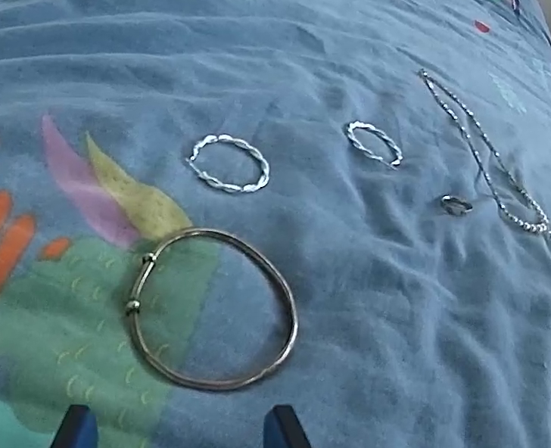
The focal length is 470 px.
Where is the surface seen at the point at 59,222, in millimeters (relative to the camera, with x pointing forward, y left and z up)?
(177, 88, 2)

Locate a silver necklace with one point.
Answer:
(482, 157)

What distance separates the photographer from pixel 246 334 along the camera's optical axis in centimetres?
17.7

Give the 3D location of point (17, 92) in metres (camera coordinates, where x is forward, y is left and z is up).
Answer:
(0.215, 0.133, 0.076)

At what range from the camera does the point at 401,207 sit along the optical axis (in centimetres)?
25.5

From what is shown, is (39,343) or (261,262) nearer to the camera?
(39,343)

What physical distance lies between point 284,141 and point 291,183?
3.1 cm

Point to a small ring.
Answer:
(456, 203)

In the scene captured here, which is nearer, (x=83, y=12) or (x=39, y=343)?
(x=39, y=343)

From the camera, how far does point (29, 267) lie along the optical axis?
161 mm

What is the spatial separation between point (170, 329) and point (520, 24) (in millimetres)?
1351

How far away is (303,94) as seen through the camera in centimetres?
29.5

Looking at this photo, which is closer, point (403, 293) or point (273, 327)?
point (273, 327)

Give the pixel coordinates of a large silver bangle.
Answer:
(214,310)

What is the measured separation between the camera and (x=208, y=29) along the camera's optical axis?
31.0 cm

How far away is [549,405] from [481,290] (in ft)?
0.241

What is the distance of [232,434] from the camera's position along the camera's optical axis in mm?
148

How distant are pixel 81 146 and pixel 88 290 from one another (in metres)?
0.077

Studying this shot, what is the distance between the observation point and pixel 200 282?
0.184 m

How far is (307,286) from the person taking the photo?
7.87 inches
